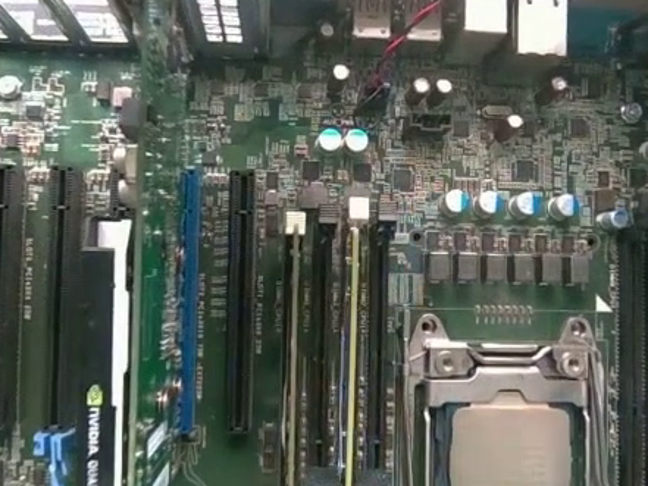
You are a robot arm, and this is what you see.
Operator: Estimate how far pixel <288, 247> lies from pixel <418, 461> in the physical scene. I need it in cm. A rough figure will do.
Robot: 9 centimetres.
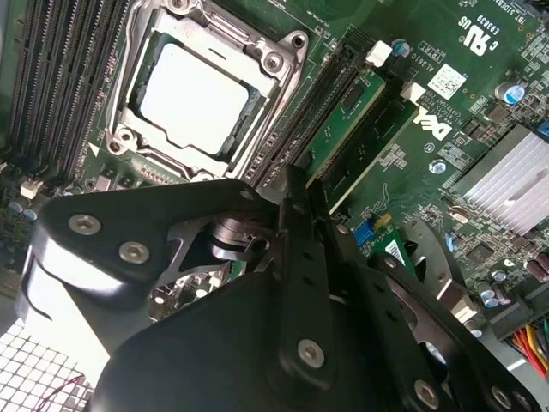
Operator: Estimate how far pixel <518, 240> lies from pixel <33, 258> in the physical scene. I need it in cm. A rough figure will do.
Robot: 23 centimetres.
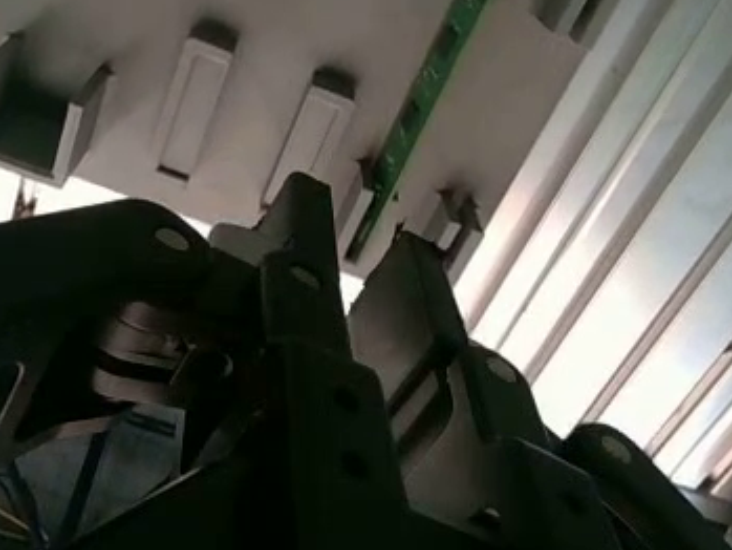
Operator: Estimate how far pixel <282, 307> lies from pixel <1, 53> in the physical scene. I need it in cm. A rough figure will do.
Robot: 22 centimetres.
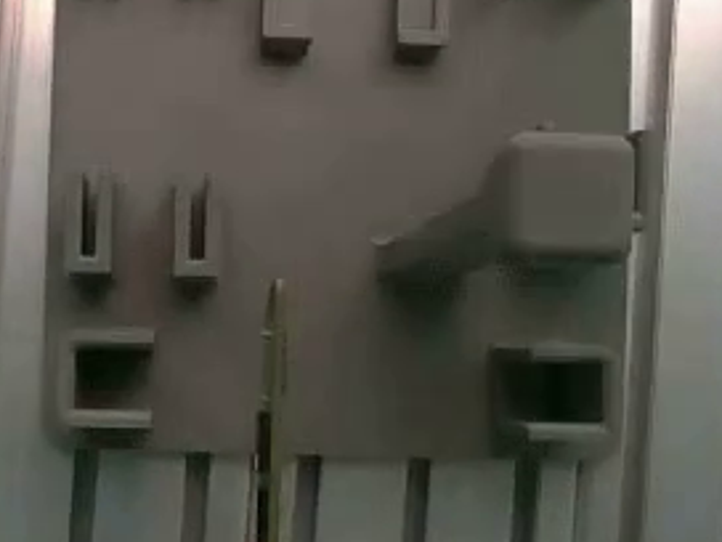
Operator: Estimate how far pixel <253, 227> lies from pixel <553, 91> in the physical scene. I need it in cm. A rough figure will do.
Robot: 12 centimetres.
